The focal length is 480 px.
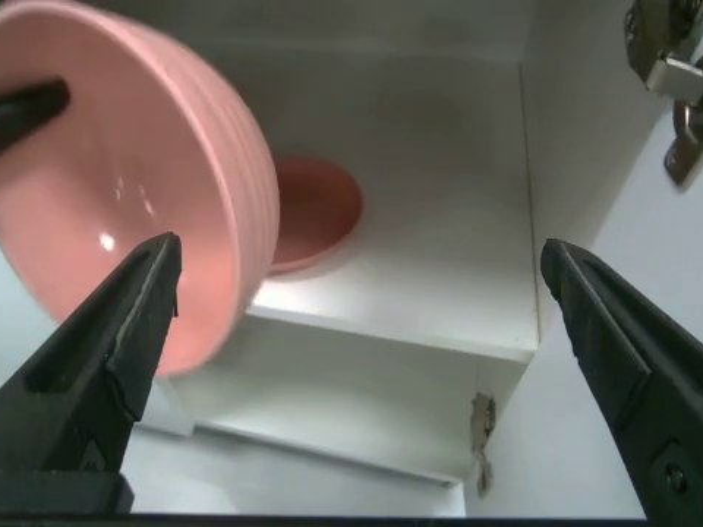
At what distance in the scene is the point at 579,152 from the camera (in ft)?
1.152

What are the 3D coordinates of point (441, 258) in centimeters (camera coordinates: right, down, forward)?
(8.3, -0.5, 44.8)

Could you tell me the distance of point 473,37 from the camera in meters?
0.615

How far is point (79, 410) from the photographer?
6.9cm

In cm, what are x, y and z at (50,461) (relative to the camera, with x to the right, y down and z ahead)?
(-4.0, 2.6, 6.1)

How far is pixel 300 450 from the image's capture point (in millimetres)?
666

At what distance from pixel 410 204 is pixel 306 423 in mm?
318

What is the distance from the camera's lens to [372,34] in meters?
0.635

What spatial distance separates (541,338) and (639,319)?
1.010ft

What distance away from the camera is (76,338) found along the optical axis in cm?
8.0

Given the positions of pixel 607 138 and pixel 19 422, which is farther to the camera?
pixel 607 138

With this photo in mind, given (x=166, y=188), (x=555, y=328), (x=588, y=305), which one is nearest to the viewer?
(x=588, y=305)

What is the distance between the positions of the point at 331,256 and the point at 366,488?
35.4cm

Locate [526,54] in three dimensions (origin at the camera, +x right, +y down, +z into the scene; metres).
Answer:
(0.218, -0.261, 0.606)

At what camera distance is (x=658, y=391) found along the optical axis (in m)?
0.080

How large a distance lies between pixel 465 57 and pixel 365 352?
42.3 cm

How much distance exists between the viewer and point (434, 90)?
2.018ft

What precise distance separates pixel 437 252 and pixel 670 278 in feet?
0.812

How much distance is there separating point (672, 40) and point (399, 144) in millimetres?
358

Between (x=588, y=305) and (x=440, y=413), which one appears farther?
(x=440, y=413)

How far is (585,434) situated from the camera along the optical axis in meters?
0.294

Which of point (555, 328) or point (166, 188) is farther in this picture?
point (555, 328)

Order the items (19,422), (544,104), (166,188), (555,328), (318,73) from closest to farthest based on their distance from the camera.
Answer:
1. (19,422)
2. (166,188)
3. (555,328)
4. (544,104)
5. (318,73)
